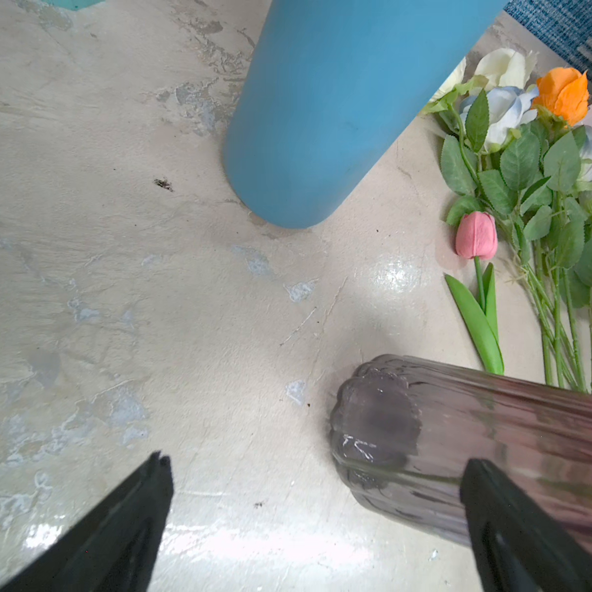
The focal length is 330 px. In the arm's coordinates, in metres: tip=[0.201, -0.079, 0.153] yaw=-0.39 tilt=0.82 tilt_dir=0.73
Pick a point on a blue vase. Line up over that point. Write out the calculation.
Blue vase: pixel (351, 64)
Where the gripper would land: (231, 420)
Gap right in the picture ≈ 0.011 m
Gap up in the picture ≈ 0.135 m
Picture right, in the arm's axes = (cos(yaw), sin(yaw)) = (cos(-0.39), sin(-0.39)) = (0.925, -0.380)
Picture up, in the arm's axes = (-sin(yaw), cos(yaw)) = (0.380, 0.925)
Move = gap right * picture right + gap up * picture up = 0.011 * (0.925, -0.380) + 0.135 * (0.380, 0.925) = (0.061, 0.121) m
New position = tip + move = (0.201, -0.079) + (0.061, 0.121) = (0.262, 0.042) m
Distance to move = sqrt(0.061^2 + 0.121^2) = 0.136 m
Lined up to begin with (within 0.02 m)? 0.136 >= 0.02, so no
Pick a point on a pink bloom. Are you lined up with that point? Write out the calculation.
Pink bloom: pixel (476, 239)
Where the gripper would land: (231, 420)
Gap right in the picture ≈ 0.210 m
Gap up in the picture ≈ 0.141 m
Picture right, in the arm's axes = (cos(yaw), sin(yaw)) = (cos(-0.39), sin(-0.39)) = (0.925, -0.380)
Picture up, in the arm's axes = (-sin(yaw), cos(yaw)) = (0.380, 0.925)
Move = gap right * picture right + gap up * picture up = 0.210 * (0.925, -0.380) + 0.141 * (0.380, 0.925) = (0.248, 0.051) m
New position = tip + move = (0.201, -0.079) + (0.248, 0.051) = (0.449, -0.028) m
Distance to move = sqrt(0.248^2 + 0.051^2) = 0.253 m
Lined up (within 0.02 m)? 0.253 >= 0.02, so no
